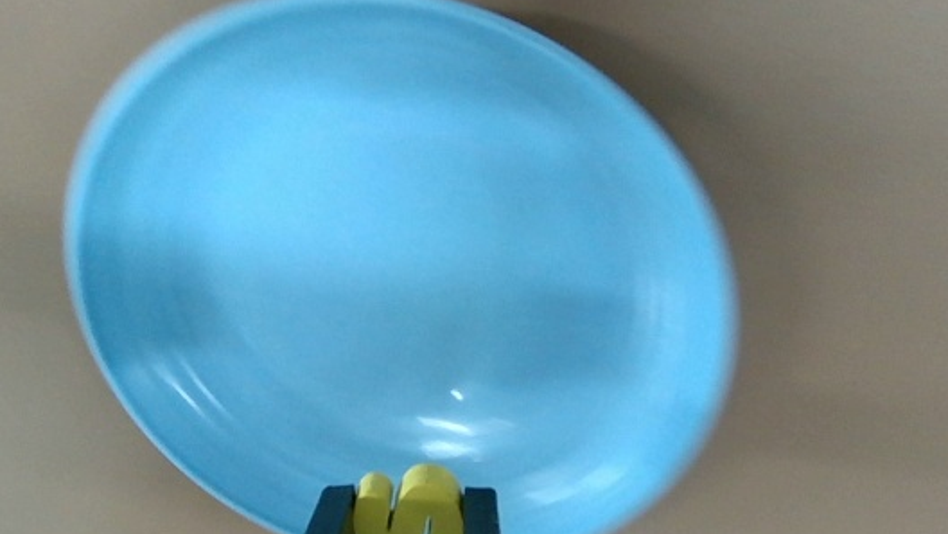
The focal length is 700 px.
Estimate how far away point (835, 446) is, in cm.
23.1
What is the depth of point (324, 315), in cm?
22.7
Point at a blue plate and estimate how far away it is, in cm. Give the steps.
Pixel: (379, 236)
Endpoints: (64, 241), (734, 292)
Apparent span = sqrt((734 - 64)**2 + (292 - 241)**2) = 672 px
Physical span ~ 19.0 cm
Depth = focal length * physical span / apparent span = 700 * 19.0 / 672 = 19.8 cm
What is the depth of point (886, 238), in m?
0.196
